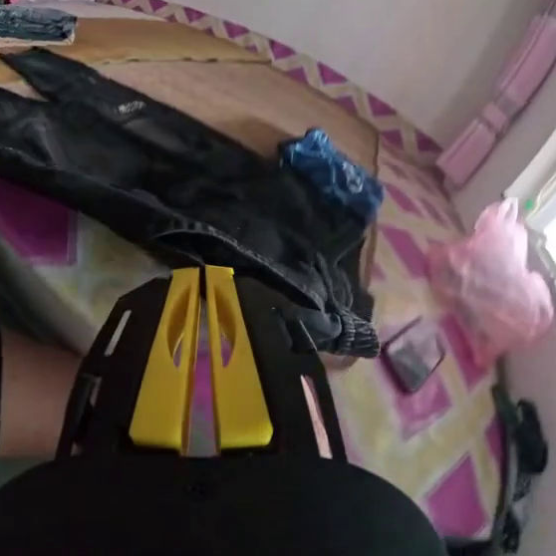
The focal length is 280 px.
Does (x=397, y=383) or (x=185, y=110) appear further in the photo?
(x=185, y=110)

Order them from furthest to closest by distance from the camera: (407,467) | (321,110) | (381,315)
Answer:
1. (321,110)
2. (381,315)
3. (407,467)

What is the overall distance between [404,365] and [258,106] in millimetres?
1660

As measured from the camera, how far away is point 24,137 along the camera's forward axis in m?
0.577

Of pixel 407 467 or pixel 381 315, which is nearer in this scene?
pixel 407 467

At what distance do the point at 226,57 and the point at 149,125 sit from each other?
2071mm

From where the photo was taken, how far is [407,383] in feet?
2.606

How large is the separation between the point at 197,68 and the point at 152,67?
44.8 centimetres

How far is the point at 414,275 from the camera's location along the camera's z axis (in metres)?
1.261

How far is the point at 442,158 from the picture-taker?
2912mm

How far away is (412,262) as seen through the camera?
1.330m

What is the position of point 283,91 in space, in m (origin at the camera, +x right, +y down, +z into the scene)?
(0.129, -1.666, 2.254)

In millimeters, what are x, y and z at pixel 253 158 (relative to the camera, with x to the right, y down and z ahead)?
(-82, -471, 1069)

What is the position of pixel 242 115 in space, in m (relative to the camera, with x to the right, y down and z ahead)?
(-0.158, -0.894, 1.404)

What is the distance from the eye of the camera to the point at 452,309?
1213 mm

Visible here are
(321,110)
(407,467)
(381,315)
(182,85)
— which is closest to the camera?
(407,467)

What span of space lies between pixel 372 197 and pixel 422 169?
259.3cm

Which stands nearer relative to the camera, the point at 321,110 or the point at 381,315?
the point at 381,315

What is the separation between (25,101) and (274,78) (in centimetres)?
246.2

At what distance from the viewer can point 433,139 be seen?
10.525 feet

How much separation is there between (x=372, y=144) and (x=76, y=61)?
2461 mm

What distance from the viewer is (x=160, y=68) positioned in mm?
1374

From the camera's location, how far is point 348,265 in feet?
3.053
